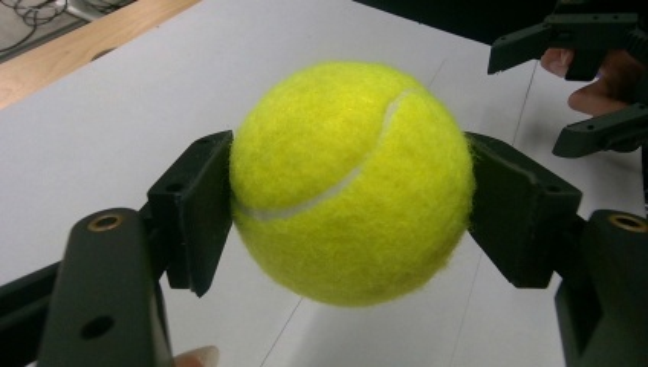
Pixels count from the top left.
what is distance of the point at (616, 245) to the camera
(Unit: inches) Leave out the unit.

2.4

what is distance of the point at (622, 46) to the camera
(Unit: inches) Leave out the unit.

8.5

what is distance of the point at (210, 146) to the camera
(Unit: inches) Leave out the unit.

3.7

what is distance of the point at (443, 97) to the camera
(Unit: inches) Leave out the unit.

13.3

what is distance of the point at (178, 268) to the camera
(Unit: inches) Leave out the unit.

3.1

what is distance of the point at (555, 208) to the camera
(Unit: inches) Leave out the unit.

2.8

